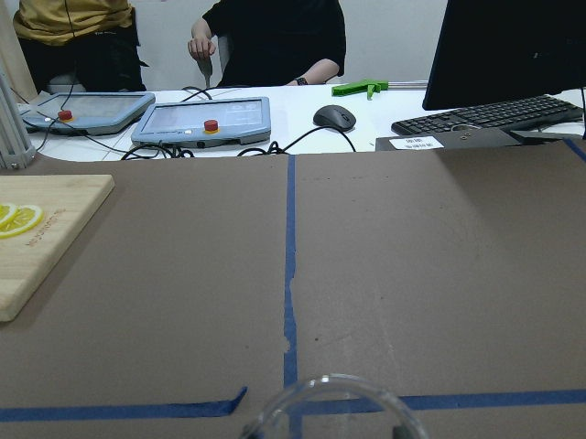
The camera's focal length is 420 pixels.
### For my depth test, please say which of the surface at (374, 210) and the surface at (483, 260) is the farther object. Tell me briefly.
Looks like the surface at (374, 210).

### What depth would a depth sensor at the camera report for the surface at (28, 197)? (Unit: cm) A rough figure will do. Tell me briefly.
Its depth is about 50 cm.

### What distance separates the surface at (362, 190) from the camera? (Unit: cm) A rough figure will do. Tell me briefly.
That's 53 cm.

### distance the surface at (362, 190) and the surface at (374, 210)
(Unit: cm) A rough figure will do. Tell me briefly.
Roughly 5 cm in a straight line.

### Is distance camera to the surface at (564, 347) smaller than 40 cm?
Yes

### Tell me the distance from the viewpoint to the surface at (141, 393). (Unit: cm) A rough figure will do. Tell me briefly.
Depth: 30 cm.

